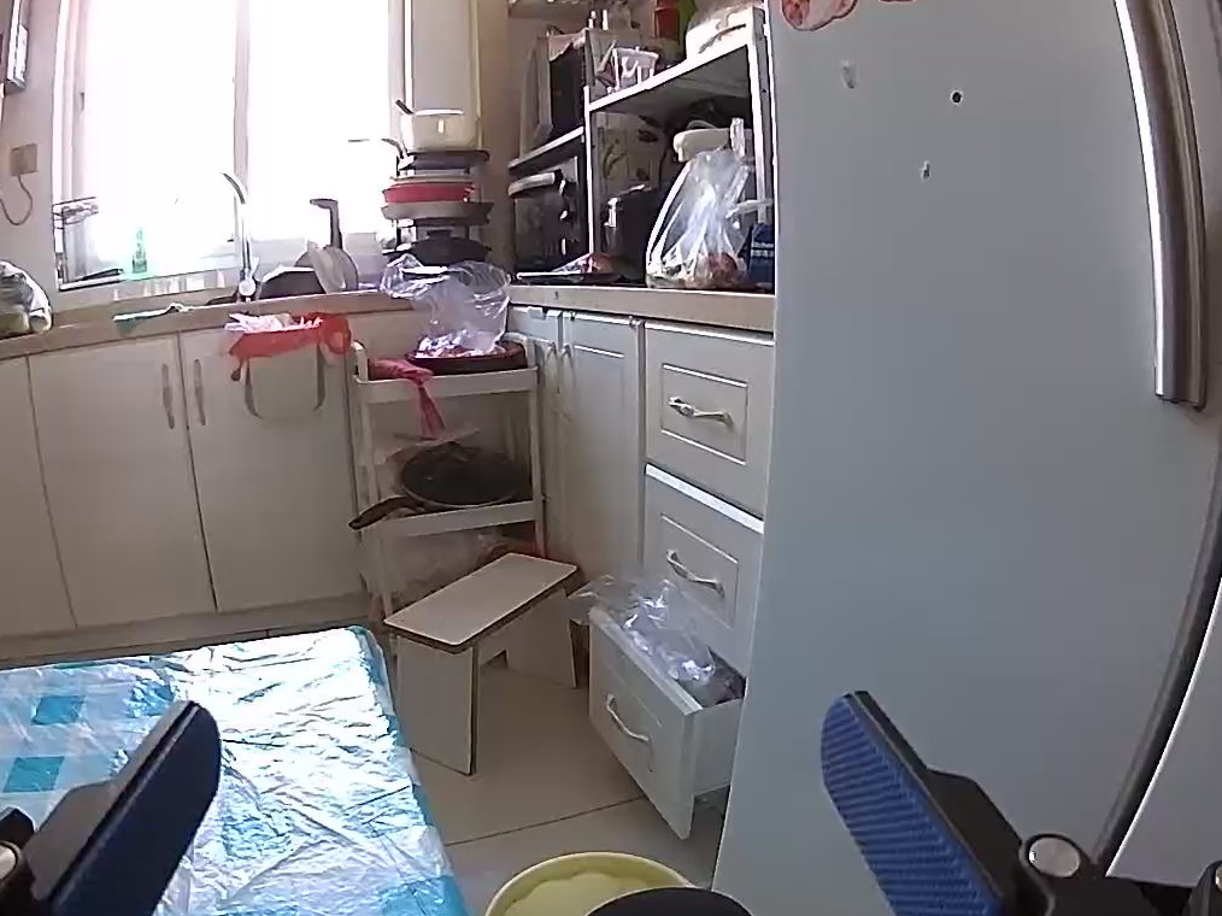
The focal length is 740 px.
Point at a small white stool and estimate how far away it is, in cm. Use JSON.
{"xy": [518, 598], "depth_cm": 130.3}
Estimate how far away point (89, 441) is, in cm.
146.7
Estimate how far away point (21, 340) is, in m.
1.353
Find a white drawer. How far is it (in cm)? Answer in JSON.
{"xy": [705, 381], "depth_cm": 93.0}
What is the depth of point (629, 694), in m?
1.043
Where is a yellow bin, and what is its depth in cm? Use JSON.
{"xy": [558, 892], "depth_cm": 69.1}
